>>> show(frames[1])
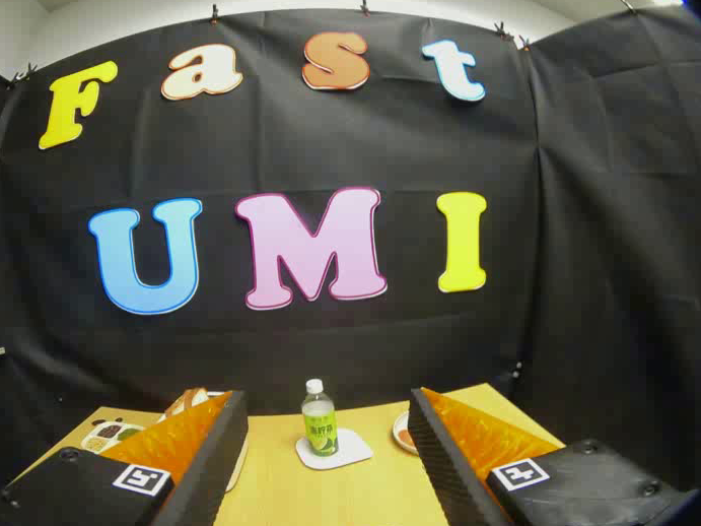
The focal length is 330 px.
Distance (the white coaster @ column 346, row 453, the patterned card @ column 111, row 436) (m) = 0.608
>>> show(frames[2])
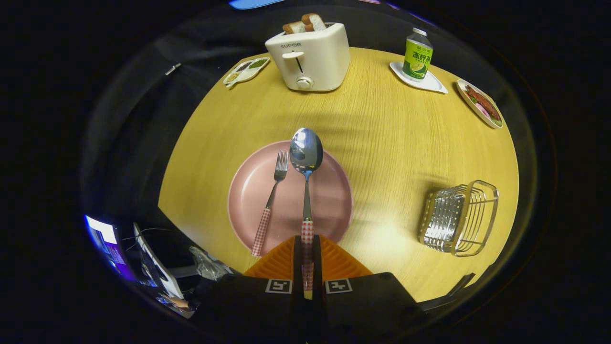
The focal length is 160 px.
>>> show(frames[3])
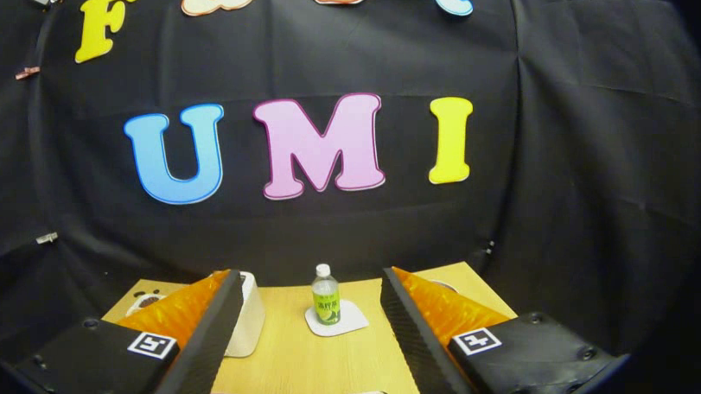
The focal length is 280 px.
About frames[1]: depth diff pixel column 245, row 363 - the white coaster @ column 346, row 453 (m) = 0.218
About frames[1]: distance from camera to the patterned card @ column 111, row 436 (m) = 0.569
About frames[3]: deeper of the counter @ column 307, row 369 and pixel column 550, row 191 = pixel column 550, row 191
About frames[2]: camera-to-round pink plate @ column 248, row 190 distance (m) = 0.260
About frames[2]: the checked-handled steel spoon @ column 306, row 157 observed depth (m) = 0.182
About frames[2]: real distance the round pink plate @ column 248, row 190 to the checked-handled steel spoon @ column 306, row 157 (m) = 0.139
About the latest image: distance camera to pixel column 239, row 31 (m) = 0.601
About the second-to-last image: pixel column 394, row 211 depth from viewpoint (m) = 0.212
